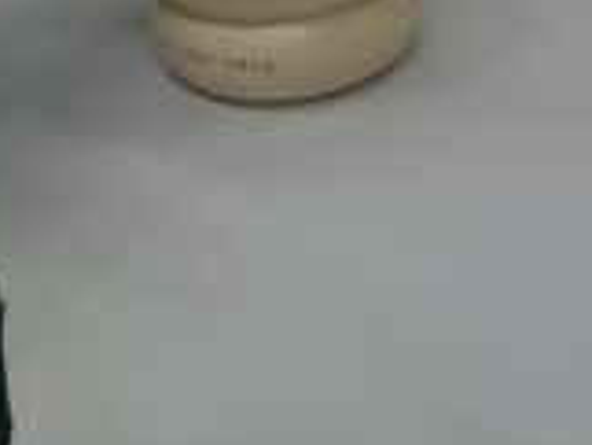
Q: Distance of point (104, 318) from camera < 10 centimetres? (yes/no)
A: No
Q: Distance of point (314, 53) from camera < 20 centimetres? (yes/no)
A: No
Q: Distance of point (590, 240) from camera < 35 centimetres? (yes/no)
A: Yes
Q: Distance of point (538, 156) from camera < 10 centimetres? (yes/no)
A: No
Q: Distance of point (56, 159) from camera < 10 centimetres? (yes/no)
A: No
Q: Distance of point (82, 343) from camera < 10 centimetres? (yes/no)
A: No
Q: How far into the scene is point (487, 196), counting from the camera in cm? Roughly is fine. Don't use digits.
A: Twenty-five centimetres
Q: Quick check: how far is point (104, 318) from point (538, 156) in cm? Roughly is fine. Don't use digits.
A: Fourteen centimetres
